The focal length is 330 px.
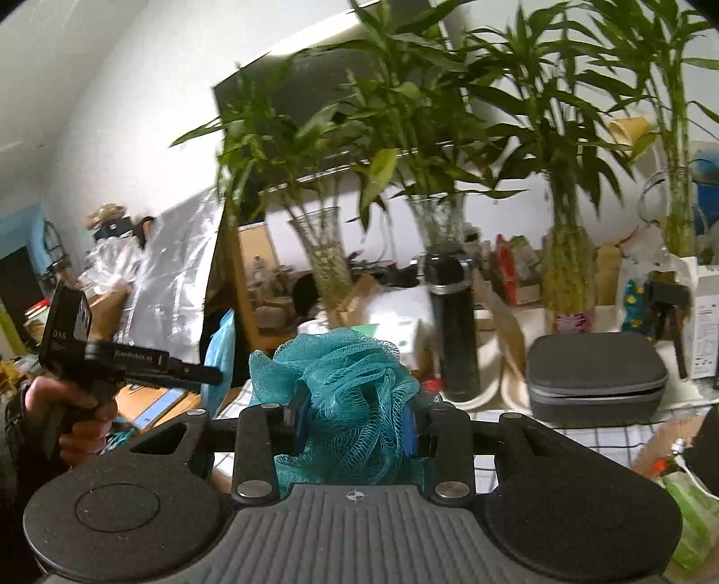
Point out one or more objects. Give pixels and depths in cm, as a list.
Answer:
- grey case [593,373]: 35.2 cm
- black flask [454,324]: 45.3 cm
- bamboo plants [405,135]: 45.6 cm

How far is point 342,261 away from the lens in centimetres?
71.5

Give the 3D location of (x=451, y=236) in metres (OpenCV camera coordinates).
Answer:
(0.160, -0.127, 0.538)

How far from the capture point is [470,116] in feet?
1.472

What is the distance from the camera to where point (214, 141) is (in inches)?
49.69

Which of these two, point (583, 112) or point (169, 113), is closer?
point (583, 112)

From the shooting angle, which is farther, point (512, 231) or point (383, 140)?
point (512, 231)

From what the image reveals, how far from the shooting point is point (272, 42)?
3.153 ft

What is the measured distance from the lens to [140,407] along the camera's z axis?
2.509 feet

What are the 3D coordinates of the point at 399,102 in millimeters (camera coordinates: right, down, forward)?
(66, -314, 430)

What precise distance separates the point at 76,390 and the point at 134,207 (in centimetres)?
199.7

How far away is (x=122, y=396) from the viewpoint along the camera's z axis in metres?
0.862

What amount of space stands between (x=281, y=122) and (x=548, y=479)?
67.7cm

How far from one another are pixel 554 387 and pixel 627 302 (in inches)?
9.72

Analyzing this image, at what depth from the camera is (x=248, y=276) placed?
1430 millimetres

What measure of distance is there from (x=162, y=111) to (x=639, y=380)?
2035 millimetres

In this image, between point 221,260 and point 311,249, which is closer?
point 311,249

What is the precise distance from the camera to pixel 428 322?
0.596 m
